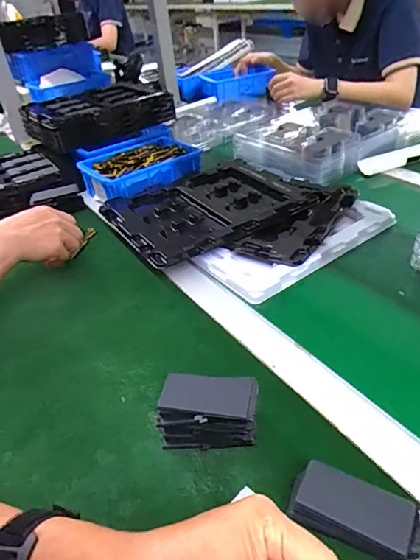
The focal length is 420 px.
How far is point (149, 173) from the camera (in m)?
0.756
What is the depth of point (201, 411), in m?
0.332
